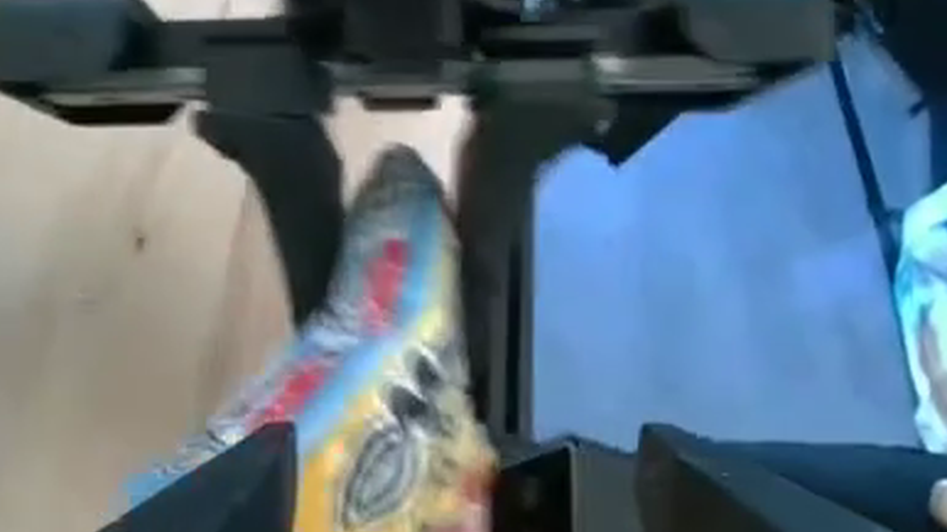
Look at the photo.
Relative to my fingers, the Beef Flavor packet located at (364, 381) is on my left.
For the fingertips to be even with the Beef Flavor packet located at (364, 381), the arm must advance 31 mm.
